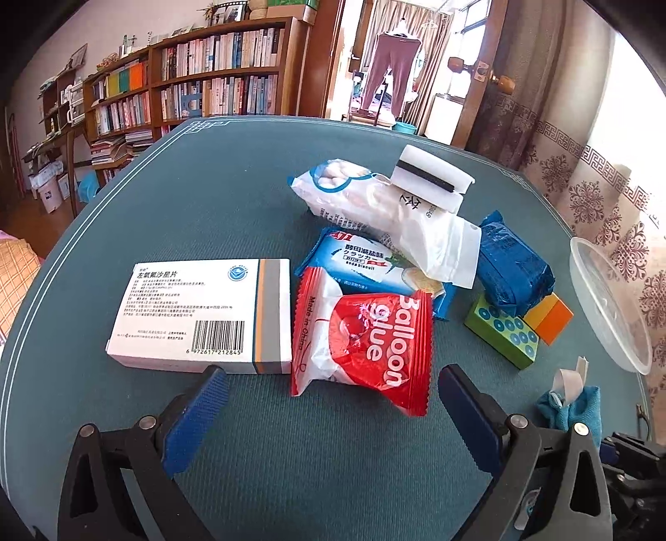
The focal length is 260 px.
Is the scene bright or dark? Bright
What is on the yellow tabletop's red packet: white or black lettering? White lettering, but the tabletop is dark green.
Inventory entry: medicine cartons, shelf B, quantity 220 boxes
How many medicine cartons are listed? The entry lists 220 boxes of medicine cartons.
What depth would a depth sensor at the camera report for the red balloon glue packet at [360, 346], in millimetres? 112
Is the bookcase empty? No, its shelves are filled with books.
